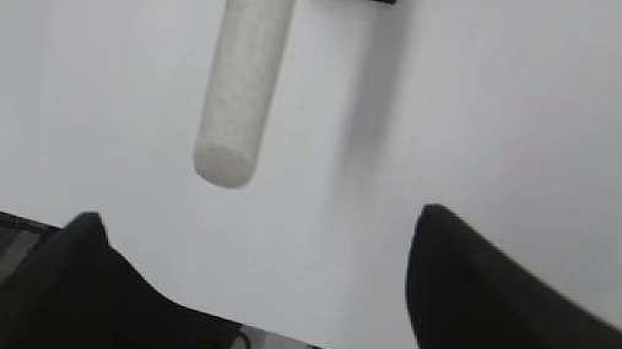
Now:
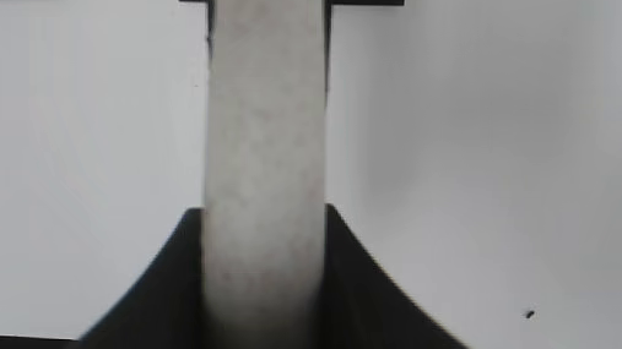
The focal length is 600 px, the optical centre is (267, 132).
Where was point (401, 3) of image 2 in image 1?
[393, 2]
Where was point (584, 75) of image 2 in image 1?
[523, 78]
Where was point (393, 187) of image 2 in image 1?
[369, 147]
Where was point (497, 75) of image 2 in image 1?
[459, 67]
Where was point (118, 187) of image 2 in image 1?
[161, 108]
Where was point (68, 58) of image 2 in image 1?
out of view
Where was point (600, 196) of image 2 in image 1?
[531, 184]
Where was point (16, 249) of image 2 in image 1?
[69, 146]
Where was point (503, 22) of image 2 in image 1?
[467, 27]
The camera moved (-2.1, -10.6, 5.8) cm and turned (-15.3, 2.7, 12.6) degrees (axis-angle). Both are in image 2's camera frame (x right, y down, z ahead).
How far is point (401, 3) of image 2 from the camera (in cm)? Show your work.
Match in image 1: (393, 2)
Lens distortion: small
Corrected for the turn = (393, 2) rotated by (15.3, -2.7, -12.6) degrees = (323, -202)
Parallax in y = -202 - 3 = -205 px
Pixels from centre = -202 - 132 = -334 px
Depth = (focal length × move down - pixels from centre × move ahead) / parallax = (600 × (-10.6) - (-334) × 5.8) / (-205) = (-6360 - (-1937.2)) / (-205) = -4422.8 / (-205) = 21.6 cm
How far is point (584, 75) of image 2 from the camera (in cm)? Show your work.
Match in image 1: (523, 78)
Lens distortion: small
Corrected for the turn = (523, 78) rotated by (15.3, -2.7, -12.6) degrees = (471, -144)
Parallax in y = -144 - 75 = -219 px
Pixels from centre = -144 - 132 = -276 px
Depth = (focal length × move down - pixels from centre × move ahead) / parallax = (600 × (-10.6) - (-276) × 5.8) / (-219) = (-6360 - (-1600.8)) / (-219) = -4759.2 / (-219) = 21.7 cm
